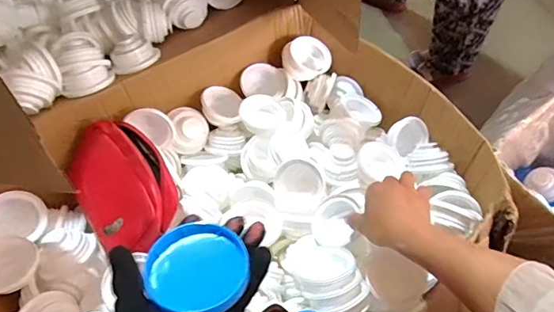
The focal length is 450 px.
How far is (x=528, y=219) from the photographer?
0.57 metres

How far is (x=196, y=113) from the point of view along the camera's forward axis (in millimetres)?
708

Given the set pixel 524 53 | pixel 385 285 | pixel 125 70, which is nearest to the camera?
pixel 385 285

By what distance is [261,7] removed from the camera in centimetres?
75.1

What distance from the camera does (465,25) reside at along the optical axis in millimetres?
936

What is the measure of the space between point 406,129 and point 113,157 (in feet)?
1.39

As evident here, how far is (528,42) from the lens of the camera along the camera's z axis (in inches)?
55.27

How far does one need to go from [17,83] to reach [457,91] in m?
0.93

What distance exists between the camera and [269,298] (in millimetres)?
575

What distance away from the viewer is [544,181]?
2.629 ft

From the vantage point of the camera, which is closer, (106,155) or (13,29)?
(106,155)

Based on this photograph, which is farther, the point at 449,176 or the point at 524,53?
the point at 524,53

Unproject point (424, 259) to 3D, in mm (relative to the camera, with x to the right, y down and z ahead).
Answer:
(148, 103, 440)

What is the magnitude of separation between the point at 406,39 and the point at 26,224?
40.02 inches

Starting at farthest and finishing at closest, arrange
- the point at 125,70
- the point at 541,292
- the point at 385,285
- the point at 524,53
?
the point at 524,53 → the point at 125,70 → the point at 385,285 → the point at 541,292

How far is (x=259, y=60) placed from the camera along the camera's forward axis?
0.77 m

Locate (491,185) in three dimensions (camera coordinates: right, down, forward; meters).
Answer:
(0.282, 0.039, 0.573)

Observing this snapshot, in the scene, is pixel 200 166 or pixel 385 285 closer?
pixel 385 285

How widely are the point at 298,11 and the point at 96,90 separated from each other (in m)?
0.34

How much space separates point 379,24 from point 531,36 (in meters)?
0.53

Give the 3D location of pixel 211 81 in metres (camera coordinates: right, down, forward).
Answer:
(-0.107, -0.121, 0.745)

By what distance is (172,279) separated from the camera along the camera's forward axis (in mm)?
356

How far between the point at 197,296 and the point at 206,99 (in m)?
0.42
